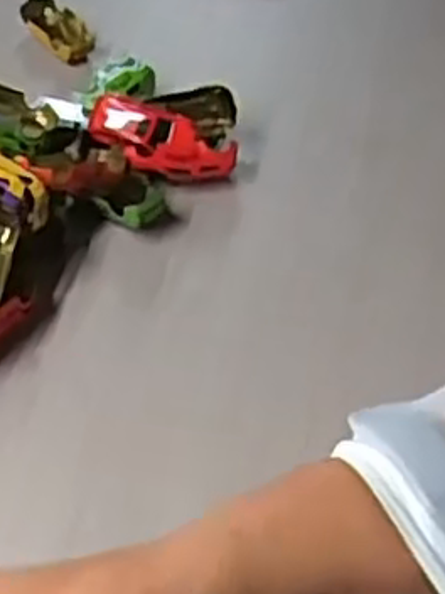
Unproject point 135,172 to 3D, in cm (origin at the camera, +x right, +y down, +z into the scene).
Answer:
(-4.7, -6.6, 56.0)

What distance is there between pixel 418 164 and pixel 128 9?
26.6cm

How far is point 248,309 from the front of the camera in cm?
54.9

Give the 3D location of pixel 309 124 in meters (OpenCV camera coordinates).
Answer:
(0.050, -0.100, 0.615)

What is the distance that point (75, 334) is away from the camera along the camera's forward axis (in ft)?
1.655

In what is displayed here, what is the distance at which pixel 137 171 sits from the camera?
560mm

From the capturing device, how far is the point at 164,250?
55.0 centimetres

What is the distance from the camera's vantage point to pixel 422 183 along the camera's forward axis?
0.616 m

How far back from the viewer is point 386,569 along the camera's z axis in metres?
0.344

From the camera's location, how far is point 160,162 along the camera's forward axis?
561 millimetres

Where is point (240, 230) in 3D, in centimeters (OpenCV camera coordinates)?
(0.9, -3.6, 57.2)

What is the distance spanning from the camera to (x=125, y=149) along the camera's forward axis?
56.4 cm

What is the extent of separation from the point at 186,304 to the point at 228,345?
0.097ft

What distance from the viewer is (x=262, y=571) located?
328 millimetres
